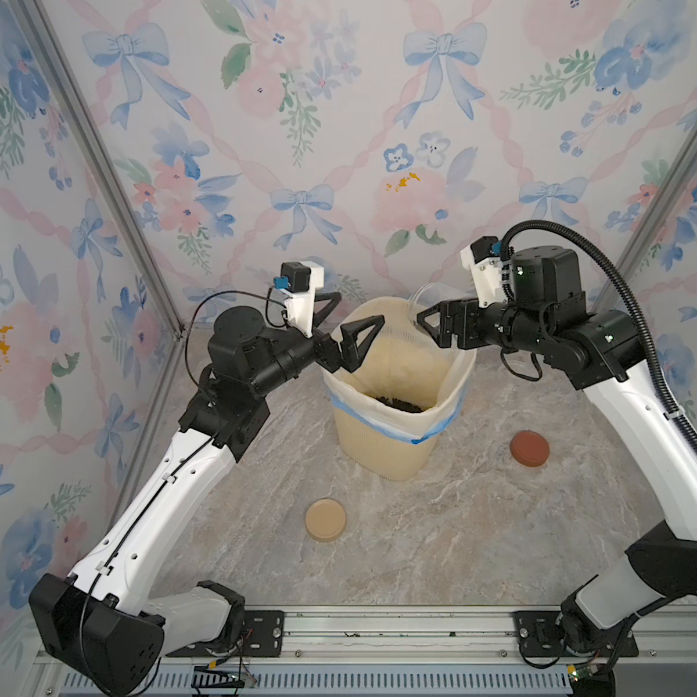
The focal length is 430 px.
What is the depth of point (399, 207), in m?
0.993
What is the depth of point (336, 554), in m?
0.846
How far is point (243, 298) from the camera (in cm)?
119.6
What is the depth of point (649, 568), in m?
0.477
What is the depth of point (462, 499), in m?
0.919
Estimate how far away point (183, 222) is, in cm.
102.1
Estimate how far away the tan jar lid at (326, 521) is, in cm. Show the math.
Edges: (326, 499), (326, 543)
Real size ≈ 8.5 cm
Size in the image = 543 - 499 = 44 px
Depth = focal length × real size / size in the image = 430 × 8.5 / 44 = 83.1 cm
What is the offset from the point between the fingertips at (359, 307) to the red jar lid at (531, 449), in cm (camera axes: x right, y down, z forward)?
38.8, 26.9, 34.1
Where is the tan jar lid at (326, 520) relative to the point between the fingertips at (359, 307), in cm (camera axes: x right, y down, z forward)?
-6.6, 39.4, 23.7
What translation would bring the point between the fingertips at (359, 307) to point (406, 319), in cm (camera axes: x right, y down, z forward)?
7.6, 0.9, 6.8
